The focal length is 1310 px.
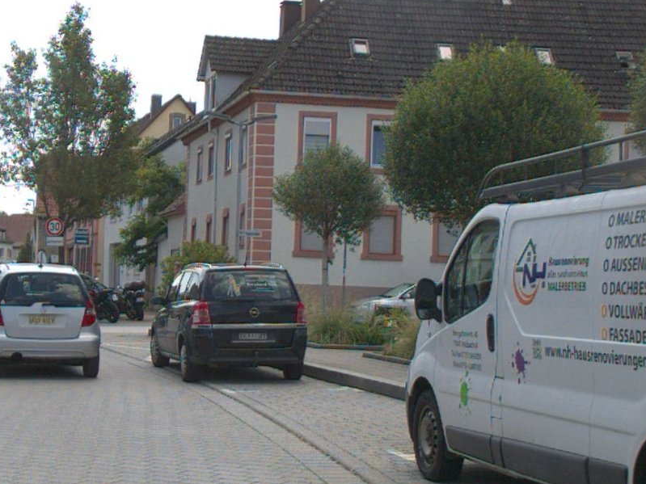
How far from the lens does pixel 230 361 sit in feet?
58.6

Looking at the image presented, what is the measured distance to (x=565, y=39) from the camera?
46.4 meters

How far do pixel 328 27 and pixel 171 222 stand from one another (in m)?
15.3

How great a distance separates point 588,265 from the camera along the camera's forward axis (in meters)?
7.45

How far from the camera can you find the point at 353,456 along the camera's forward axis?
10684 mm

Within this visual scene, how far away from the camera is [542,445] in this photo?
26.0 feet

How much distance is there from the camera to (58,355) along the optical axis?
17964 mm

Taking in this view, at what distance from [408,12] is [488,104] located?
2773 cm

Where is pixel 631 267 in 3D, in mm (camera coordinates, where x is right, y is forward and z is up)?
(1569, 6936, -128)

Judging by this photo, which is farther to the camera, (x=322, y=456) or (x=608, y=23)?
(x=608, y=23)

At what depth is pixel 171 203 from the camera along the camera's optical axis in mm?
62360

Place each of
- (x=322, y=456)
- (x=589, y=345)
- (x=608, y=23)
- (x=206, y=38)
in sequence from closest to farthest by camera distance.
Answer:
(x=589, y=345) < (x=322, y=456) < (x=608, y=23) < (x=206, y=38)

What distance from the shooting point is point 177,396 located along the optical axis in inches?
638

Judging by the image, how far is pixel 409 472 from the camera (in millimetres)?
10054

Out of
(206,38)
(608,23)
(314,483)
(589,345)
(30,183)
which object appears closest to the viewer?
(589,345)

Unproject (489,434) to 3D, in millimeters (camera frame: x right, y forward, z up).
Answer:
(1073, 8648, -1194)

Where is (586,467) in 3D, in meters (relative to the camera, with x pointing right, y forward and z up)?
(1.43, 7.31, -1.18)

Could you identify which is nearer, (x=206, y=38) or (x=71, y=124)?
(x=71, y=124)

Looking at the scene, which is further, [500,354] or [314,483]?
[314,483]

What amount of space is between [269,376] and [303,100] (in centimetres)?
2466

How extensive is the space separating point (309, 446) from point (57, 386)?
6567 millimetres

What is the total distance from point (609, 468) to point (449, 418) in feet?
7.83

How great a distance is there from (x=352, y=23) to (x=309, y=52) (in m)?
2.39
